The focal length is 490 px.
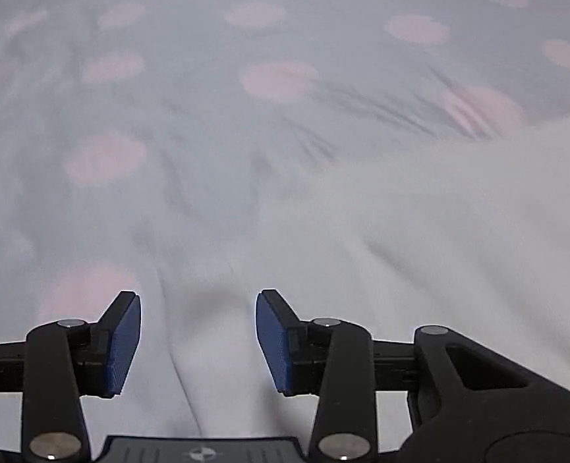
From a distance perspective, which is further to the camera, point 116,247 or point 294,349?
point 116,247

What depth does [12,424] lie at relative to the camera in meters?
0.221

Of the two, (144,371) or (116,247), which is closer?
(144,371)

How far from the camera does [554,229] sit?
300 millimetres

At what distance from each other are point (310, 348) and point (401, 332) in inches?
6.88

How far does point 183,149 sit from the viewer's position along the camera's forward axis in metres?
0.369

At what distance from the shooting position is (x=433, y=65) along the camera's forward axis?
425 mm

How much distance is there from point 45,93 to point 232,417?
1.241 feet

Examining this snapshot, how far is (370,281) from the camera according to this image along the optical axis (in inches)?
11.29

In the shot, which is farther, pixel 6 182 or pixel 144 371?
pixel 6 182

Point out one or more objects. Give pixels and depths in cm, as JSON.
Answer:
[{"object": "bed", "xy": [198, 8], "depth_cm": 53.1}]

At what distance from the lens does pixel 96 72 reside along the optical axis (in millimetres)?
456

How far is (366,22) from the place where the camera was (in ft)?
1.582

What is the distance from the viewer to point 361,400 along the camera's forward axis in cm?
7.7

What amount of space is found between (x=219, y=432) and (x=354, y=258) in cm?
13.0

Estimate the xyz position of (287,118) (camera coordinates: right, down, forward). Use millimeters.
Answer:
(3, -90, 386)

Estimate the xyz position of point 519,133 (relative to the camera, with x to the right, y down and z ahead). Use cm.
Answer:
(19.5, -7.4, 36.1)

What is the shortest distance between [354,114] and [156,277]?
8.03 inches
